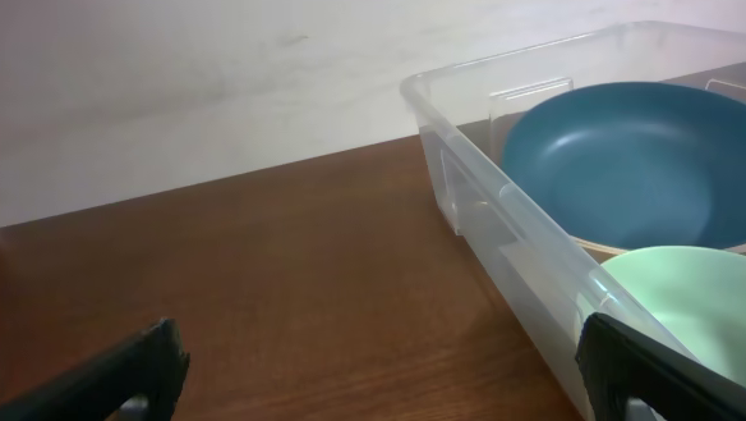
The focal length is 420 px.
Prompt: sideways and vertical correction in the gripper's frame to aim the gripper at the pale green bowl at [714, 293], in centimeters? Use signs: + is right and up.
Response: 18.7, -8.1

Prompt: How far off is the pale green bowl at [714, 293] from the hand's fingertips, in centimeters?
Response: 23.3

